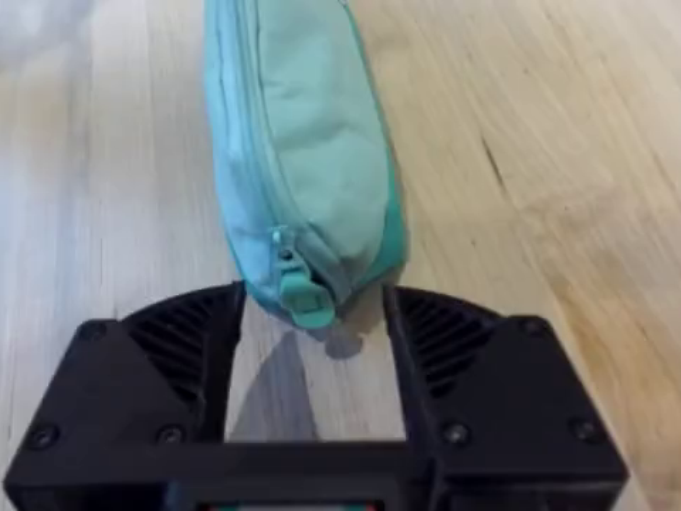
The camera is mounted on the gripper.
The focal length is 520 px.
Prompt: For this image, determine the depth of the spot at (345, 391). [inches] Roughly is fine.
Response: around 9 inches

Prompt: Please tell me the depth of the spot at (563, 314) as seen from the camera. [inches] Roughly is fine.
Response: around 9 inches

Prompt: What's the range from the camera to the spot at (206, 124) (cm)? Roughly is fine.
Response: around 32 centimeters

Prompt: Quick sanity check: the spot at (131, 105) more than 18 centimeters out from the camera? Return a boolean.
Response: true

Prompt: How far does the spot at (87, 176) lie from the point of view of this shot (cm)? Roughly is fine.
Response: around 32 centimeters

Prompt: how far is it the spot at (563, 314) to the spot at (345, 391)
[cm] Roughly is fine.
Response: around 10 centimeters

